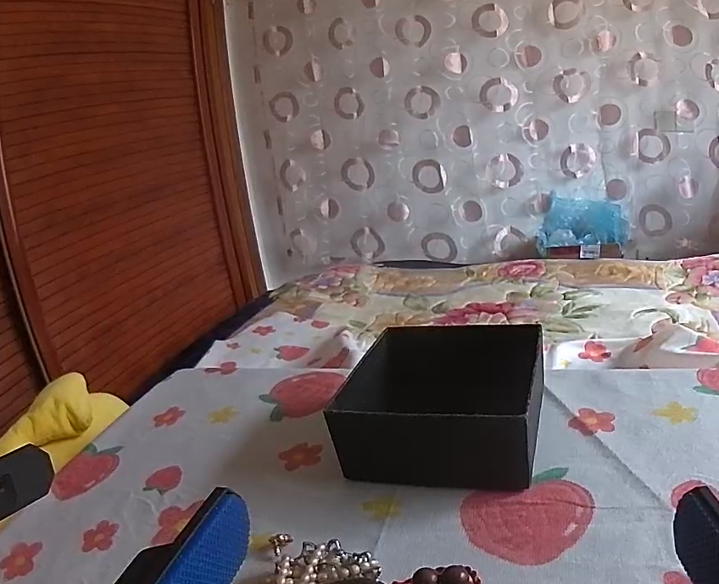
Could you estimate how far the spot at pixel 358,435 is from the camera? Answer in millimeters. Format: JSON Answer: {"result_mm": 319}
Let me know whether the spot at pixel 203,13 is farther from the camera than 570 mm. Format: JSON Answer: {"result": true}
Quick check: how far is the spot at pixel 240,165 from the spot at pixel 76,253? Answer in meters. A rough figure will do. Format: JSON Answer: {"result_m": 1.52}
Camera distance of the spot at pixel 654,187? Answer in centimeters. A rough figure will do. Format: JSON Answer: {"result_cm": 186}
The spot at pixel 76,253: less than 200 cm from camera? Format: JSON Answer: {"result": true}
